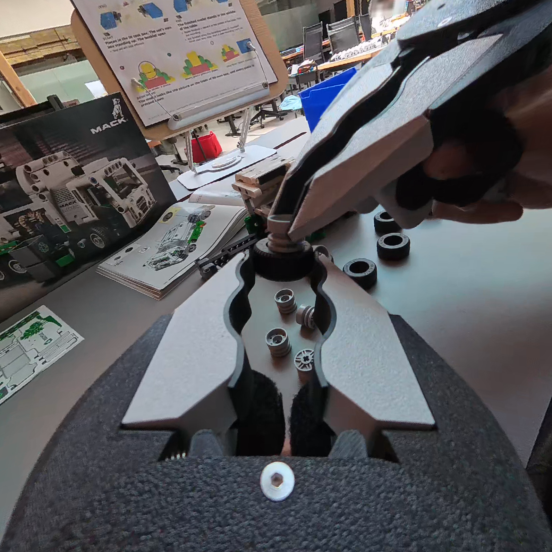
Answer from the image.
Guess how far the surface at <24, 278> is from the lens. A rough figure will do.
About 39 centimetres.

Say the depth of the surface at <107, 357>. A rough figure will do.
About 27 centimetres.

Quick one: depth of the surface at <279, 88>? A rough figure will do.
About 59 centimetres.

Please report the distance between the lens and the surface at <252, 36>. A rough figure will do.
About 57 centimetres.

